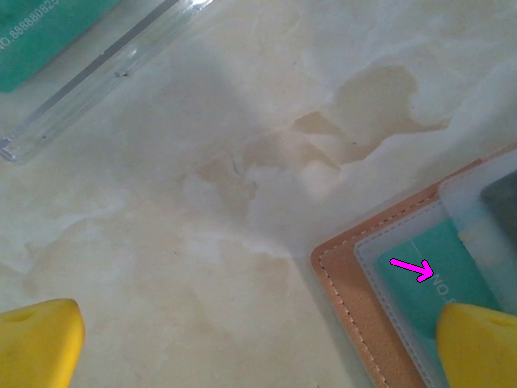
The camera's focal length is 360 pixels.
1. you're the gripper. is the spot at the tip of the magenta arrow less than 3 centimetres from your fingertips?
no
